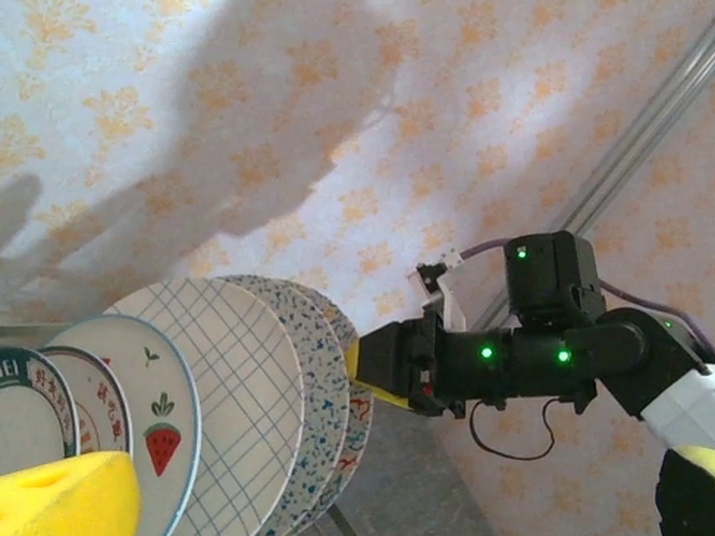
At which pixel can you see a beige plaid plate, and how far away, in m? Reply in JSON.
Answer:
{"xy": [237, 382], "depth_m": 0.479}

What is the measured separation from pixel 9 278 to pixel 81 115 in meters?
0.19

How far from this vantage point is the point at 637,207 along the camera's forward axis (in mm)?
807

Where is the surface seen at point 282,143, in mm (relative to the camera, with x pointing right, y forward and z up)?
(-78, 611, 131)

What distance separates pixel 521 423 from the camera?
881mm

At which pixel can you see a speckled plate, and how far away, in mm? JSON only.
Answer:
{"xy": [317, 395], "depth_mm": 495}

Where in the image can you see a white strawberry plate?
[137,411]

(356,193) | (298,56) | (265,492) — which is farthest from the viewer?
(356,193)

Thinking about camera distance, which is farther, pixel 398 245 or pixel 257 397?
pixel 398 245

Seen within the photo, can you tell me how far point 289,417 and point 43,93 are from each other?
340 mm

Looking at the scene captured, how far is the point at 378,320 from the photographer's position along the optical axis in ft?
2.79

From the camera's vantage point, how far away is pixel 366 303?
81.6 cm

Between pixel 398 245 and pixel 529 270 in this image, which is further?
pixel 398 245

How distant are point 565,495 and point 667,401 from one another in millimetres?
515

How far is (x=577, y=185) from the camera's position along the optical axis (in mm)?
844

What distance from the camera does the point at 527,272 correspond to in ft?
1.46

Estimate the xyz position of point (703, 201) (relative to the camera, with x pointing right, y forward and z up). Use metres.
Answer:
(0.461, 0.739, 0.088)

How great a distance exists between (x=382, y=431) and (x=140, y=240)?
0.45 meters

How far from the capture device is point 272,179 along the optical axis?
2.085 ft

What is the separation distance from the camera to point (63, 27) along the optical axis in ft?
1.54
